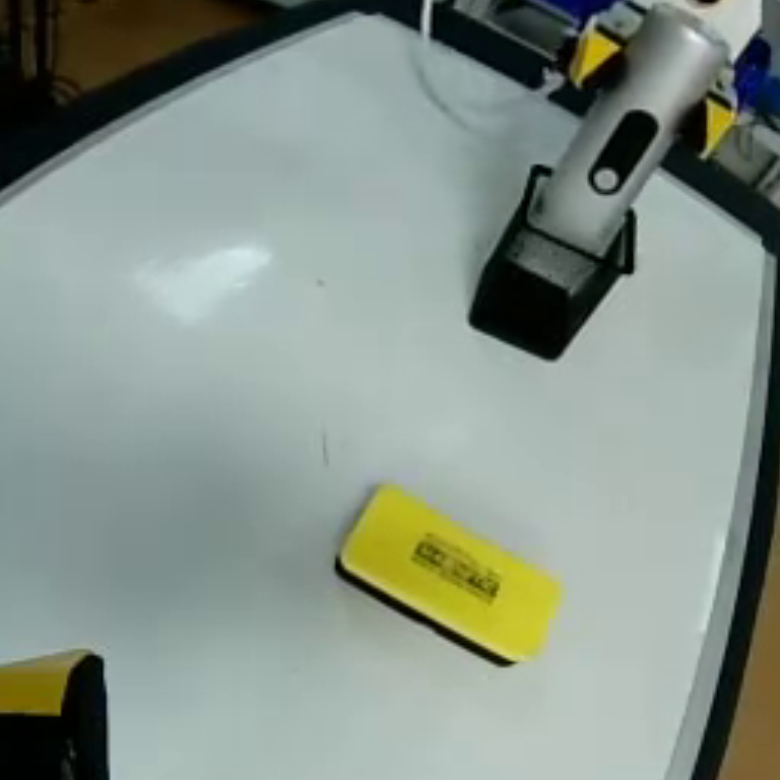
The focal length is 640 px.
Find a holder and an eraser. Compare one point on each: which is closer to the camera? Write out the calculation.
Holder: at (549, 284), depth ≈ 40.3 cm
Eraser: at (446, 574), depth ≈ 30.6 cm
Comparison: 30.6 < 40.3
Closer to the camera: eraser
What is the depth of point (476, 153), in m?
0.576
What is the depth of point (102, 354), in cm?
33.1
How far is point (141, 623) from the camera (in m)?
0.260
